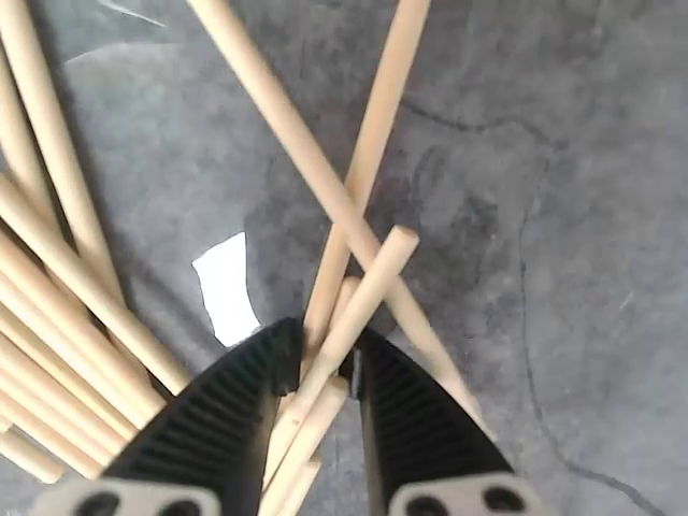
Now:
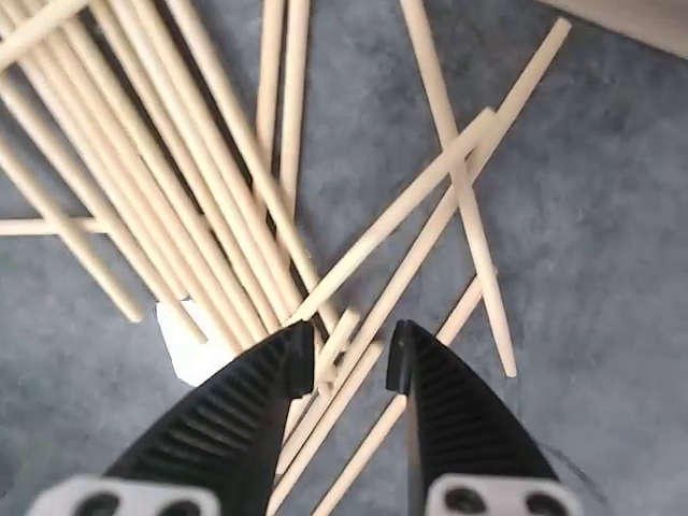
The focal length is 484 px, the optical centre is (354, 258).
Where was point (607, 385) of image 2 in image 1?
[623, 415]
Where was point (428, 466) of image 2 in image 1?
on the gripper
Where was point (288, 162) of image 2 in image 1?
[86, 213]
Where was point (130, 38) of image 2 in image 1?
out of view
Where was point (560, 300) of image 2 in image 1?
[532, 320]
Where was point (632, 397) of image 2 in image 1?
[661, 423]
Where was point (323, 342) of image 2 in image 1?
hidden
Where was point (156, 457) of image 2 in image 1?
on the gripper
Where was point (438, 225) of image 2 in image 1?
[329, 255]
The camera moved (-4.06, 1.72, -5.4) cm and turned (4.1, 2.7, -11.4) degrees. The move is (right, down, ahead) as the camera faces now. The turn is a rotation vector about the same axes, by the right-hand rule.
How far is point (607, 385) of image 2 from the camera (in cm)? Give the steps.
Match in image 1: (623, 415)
Lens distortion: small
Corrected for the turn = (623, 415) rotated by (-4.1, -2.7, 11.4) degrees = (562, 499)
Parallax in y = 499 - 385 = 114 px
Pixels from centre = 499 - 258 = 241 px
Depth = (focal length × move down - pixels from centre × move ahead) / parallax = (484 × 1.72 - 241 × (-5.4)) / 114 = (832.48 - (-1301.4)) / 114 = 2133.88 / 114 = 18.7 cm
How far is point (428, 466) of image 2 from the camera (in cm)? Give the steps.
Match in image 1: it moves with the camera, so can't triangulate
Estimated depth ≈ 8.3 cm
